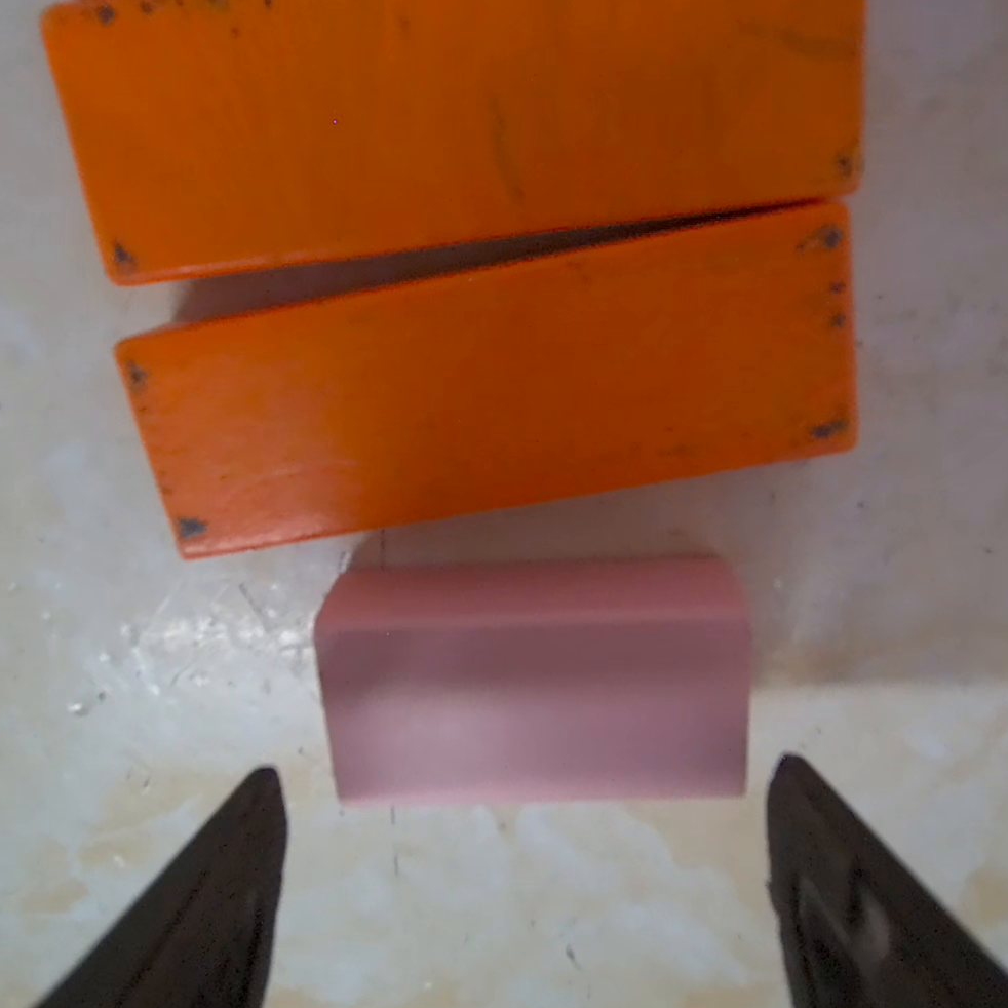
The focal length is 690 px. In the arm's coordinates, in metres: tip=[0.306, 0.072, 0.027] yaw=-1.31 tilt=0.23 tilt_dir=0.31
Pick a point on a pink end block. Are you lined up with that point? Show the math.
Pink end block: pixel (530, 679)
Going straight down, the gripper lands at: (512, 811)
Error right in the picture ≈ 0.002 m
Error up in the picture ≈ 0.019 m
Picture right, in the arm's axes = (cos(yaw), sin(yaw)) = (cos(-1.31), sin(-1.31)) = (0.258, -0.966)
Picture up, in the arm's axes = (-sin(yaw), cos(yaw)) = (0.966, 0.258)
Move = error right × picture right + error up × picture up = 0.002 × (0.258, -0.966) + 0.019 × (0.966, 0.258) = (0.019, 0.003) m
Target = tip + move = (0.306, 0.072) + (0.019, 0.003) = (0.325, 0.075) m
Length of the move = √(0.019² + 0.003²) = 0.019 m
Lined up (within 0.02 m)? 0.019 < 0.02, so yes
